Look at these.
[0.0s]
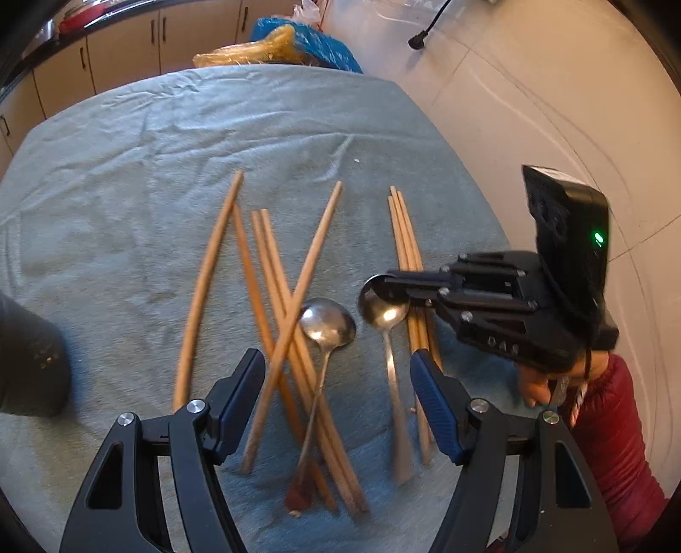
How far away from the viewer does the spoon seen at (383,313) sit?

20 cm.

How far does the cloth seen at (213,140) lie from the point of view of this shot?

21 cm.

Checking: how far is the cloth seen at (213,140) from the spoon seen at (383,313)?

23 cm.

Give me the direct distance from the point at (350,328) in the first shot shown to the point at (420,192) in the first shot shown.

18 cm.

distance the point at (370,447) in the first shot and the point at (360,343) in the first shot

8 cm.

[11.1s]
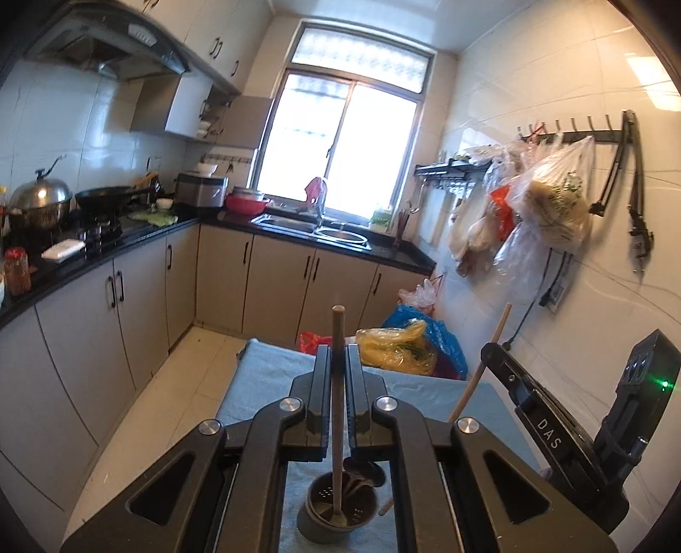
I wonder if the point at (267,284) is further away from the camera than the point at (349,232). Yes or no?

No.

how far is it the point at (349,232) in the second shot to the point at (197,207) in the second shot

107 cm.

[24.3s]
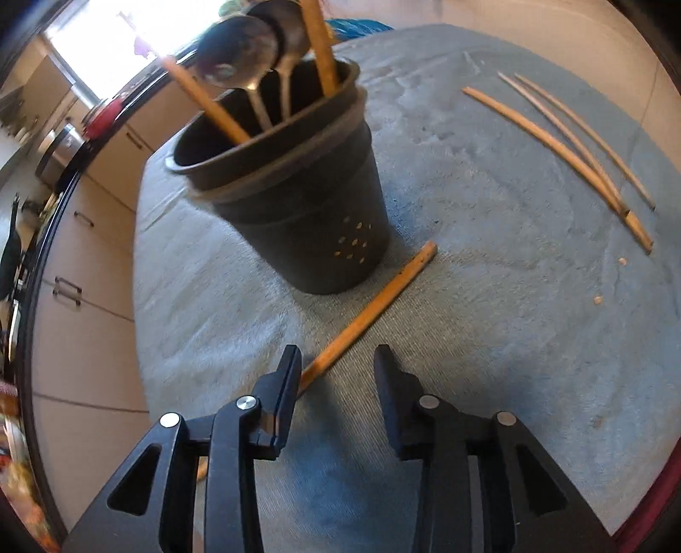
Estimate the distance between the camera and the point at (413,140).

19 cm.

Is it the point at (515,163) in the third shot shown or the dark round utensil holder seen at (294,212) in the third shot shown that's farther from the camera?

The point at (515,163) in the third shot shown.

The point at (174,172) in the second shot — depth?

163 cm.

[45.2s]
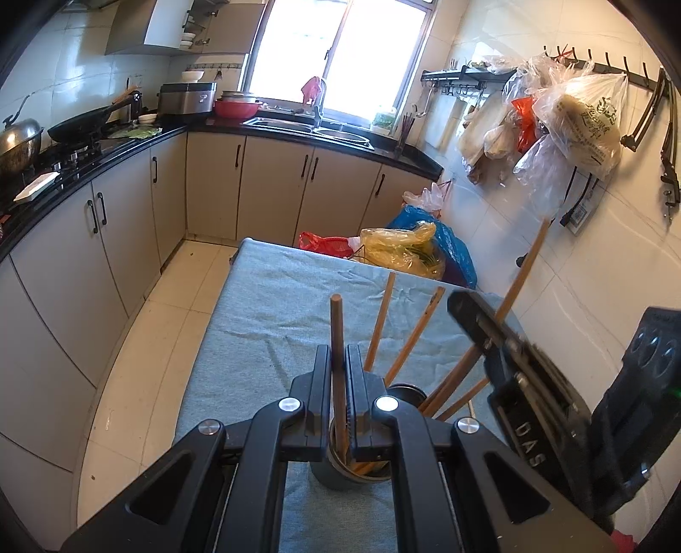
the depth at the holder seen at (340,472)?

17 cm.

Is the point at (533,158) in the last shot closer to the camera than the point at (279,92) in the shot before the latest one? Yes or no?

No.

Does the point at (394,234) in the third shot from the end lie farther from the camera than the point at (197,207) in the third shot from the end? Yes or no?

Yes.

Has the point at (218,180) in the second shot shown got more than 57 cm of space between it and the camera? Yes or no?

Yes.

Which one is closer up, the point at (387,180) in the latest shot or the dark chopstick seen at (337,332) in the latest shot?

The dark chopstick seen at (337,332) in the latest shot.

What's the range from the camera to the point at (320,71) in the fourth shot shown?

140 cm.

